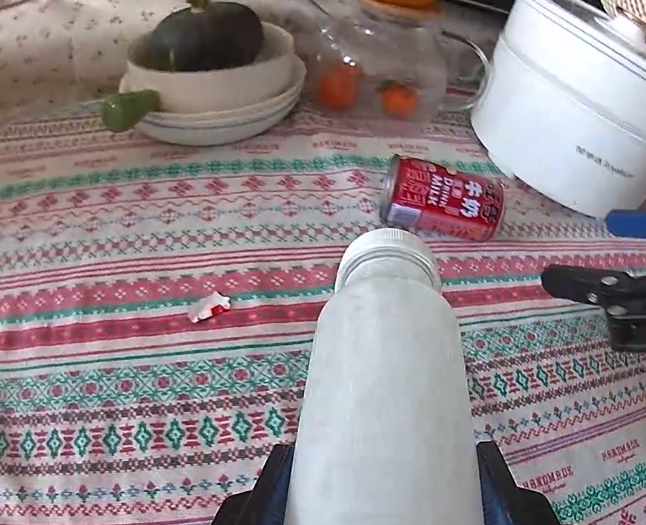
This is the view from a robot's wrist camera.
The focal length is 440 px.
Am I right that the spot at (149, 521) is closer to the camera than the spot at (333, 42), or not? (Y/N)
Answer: Y.
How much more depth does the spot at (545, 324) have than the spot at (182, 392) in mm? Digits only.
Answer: 65
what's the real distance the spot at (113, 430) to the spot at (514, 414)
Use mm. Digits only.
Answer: 228
